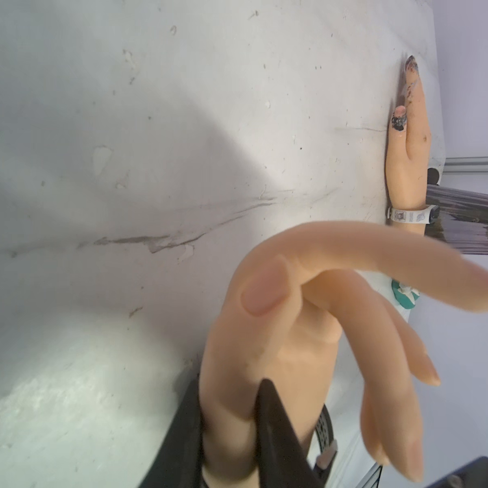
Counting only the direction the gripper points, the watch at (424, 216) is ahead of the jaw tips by 26.1 cm.
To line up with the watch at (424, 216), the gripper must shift right.
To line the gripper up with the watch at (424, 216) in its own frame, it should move 24.4 cm to the right and 4.4 cm down.
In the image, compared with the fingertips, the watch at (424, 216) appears higher.
